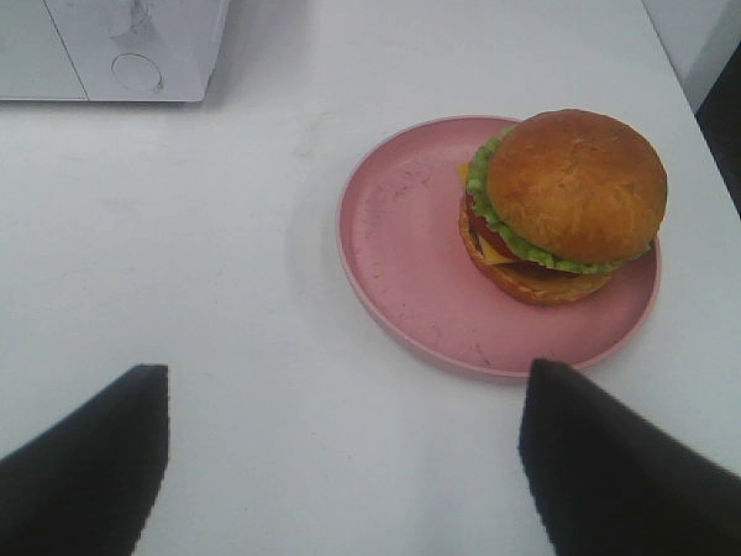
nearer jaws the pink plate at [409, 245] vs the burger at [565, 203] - The burger.
